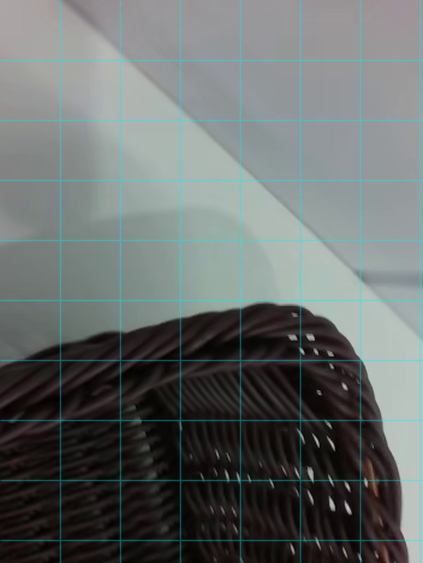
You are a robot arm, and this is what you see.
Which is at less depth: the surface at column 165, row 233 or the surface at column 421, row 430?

the surface at column 165, row 233

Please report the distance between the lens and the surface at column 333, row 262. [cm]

41.2 cm

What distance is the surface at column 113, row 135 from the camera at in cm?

35.8 cm

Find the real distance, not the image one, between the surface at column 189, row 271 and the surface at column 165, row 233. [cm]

2.4 cm

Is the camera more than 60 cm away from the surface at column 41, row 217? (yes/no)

no

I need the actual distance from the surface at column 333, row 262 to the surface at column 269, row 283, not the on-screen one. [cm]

4.2 cm

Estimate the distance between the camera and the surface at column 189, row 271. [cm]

37.5 cm

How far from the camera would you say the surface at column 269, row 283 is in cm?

39.6 cm

